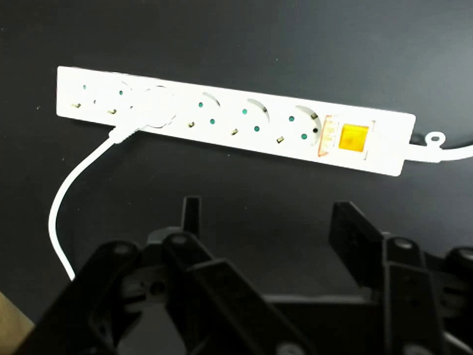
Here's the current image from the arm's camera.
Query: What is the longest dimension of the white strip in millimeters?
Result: 340
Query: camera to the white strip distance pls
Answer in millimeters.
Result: 289
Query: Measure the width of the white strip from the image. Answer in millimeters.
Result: 50
